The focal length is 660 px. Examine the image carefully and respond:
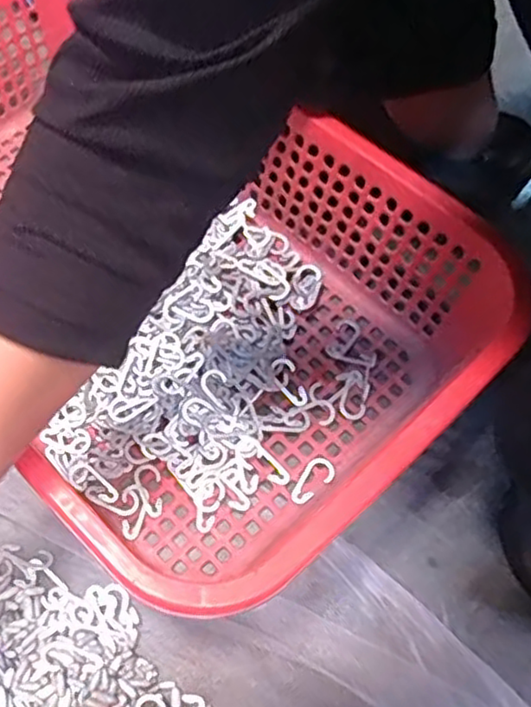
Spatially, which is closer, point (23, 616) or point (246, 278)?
point (23, 616)

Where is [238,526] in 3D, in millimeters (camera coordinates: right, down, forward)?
(-19, 115, 429)

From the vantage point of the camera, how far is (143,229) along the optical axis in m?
0.264

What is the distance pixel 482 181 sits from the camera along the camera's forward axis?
563mm

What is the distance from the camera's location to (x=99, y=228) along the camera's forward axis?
0.255 metres

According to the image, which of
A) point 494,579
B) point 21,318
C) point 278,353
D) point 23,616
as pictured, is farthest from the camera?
point 278,353

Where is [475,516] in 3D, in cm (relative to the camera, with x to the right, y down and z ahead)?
(13.3, 11.0, 45.6)

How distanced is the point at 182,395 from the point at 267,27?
26.3 cm

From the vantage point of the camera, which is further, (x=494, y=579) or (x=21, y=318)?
(x=494, y=579)

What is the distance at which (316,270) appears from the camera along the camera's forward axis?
0.527 meters

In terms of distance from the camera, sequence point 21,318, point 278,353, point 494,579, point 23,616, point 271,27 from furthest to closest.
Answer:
1. point 278,353
2. point 494,579
3. point 23,616
4. point 21,318
5. point 271,27

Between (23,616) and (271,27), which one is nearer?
(271,27)

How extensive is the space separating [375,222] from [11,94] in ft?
1.078

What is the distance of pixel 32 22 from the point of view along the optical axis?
54.7 centimetres

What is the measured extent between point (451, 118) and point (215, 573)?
36.4cm

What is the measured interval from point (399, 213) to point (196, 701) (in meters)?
0.332

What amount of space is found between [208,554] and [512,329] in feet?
0.722

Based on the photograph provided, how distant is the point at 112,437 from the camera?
43.6 cm

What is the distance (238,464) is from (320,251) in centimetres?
18.4

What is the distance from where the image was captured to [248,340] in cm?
48.4

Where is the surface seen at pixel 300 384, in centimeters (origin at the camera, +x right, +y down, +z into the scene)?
(2.1, 2.4, 48.0)

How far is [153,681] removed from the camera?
14.48 inches

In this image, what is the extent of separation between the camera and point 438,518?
45.1cm
